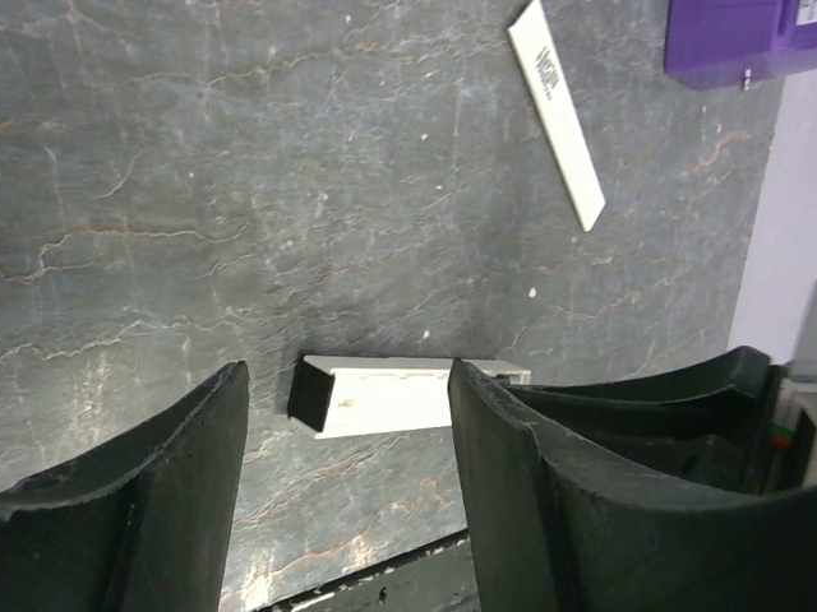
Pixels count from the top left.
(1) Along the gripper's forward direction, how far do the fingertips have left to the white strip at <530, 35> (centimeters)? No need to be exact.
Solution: 21 centimeters
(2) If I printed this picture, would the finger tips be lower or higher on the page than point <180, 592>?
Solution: Higher
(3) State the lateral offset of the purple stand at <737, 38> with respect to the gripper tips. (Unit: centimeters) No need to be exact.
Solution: Right: 27 centimeters
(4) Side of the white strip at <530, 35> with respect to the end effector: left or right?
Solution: Right
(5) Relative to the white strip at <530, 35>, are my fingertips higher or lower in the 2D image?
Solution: Lower
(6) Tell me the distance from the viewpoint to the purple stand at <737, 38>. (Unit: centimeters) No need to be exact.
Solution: 38 centimeters
